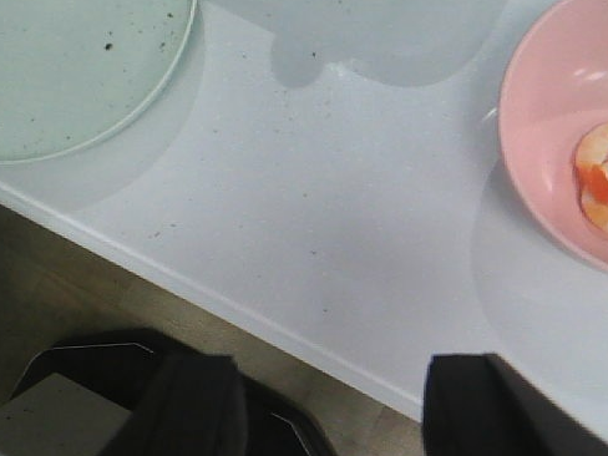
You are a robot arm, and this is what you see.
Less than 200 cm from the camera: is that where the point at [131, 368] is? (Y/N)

Y

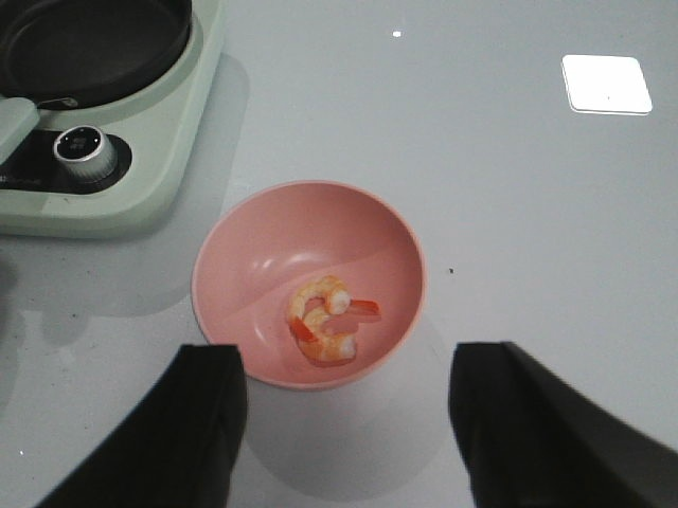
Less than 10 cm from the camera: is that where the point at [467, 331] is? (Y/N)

N

